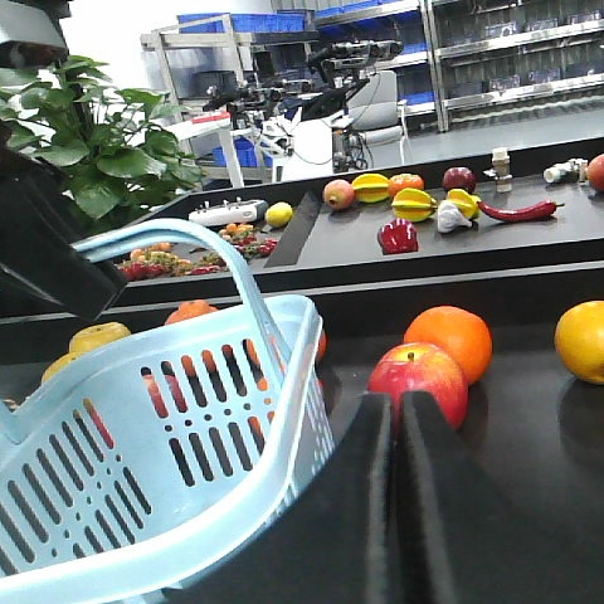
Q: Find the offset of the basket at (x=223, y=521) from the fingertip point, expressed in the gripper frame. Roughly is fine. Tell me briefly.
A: The fingertips need to go 7 cm to the left, 12 cm down and 12 cm forward.
